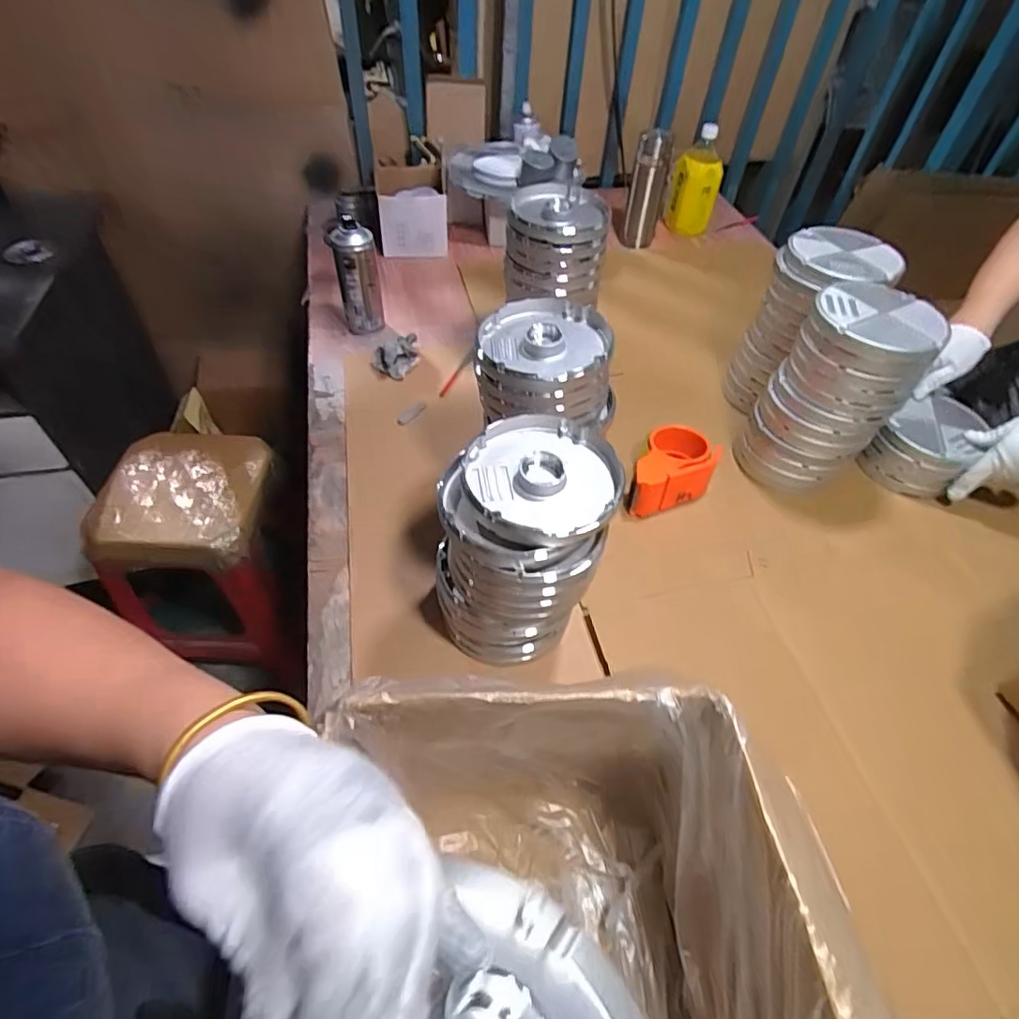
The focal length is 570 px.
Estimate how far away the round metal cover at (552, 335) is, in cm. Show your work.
Edges: (476, 334), (614, 344)
Actual size ≈ 14.0 cm
Size in pixels = √((614 - 476)² + (344 - 334)²) = 138 px
Depth = focal length × actual size / size in pixels = 570 × 14.0 / 138 = 57.8 cm
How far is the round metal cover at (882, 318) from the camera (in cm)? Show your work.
Edges: (817, 298), (948, 335)
Actual size ≈ 15.1 cm
Size in pixels = √((948 - 817)² + (335 - 298)²) = 136 px
Depth = focal length × actual size / size in pixels = 570 × 15.1 / 136 = 63.3 cm
